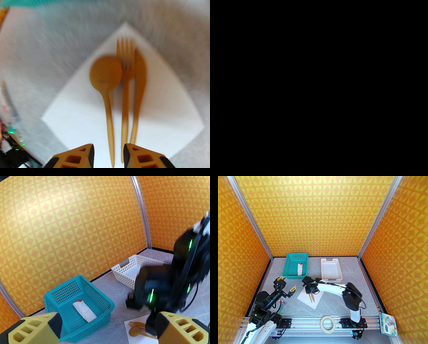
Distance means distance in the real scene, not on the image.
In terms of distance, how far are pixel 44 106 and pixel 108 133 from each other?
11.4 centimetres

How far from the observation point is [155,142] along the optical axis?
0.14m

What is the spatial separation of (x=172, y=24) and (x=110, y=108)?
146 millimetres

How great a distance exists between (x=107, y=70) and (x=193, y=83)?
120 millimetres

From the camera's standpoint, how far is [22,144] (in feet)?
0.69

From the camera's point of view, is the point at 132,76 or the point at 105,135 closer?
the point at 132,76

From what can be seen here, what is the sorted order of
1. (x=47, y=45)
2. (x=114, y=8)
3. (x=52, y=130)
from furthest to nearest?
(x=52, y=130) → (x=47, y=45) → (x=114, y=8)

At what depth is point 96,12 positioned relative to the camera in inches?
4.96

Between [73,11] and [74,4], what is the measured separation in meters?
0.02

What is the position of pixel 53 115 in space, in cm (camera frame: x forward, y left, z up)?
(16.3, 8.7, -4.2)

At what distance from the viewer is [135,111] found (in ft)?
0.44

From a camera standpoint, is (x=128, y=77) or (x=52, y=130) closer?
(x=128, y=77)

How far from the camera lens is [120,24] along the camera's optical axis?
123 mm

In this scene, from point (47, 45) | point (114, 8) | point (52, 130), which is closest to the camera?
point (114, 8)

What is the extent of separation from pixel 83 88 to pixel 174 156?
186 mm

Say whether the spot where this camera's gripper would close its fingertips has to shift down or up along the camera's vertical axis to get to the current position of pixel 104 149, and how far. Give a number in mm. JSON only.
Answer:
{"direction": "down", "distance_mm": 44}

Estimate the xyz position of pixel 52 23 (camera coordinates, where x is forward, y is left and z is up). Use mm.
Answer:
(142, 92, 113)

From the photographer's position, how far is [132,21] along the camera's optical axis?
120 millimetres

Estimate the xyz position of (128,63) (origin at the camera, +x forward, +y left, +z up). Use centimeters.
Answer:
(12.7, -2.7, 3.2)

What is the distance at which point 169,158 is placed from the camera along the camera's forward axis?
134 mm

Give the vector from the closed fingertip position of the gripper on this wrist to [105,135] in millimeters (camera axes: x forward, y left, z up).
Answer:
(58, 3, -16)

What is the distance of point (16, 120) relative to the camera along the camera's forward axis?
182 millimetres

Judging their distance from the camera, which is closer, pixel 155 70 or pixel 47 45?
pixel 155 70

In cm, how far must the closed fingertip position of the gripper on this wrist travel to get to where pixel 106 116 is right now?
5.3

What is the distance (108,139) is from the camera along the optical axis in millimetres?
146

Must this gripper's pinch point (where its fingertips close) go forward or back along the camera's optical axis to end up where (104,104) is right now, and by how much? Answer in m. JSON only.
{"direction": "forward", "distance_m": 0.052}

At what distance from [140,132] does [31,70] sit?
0.20 meters
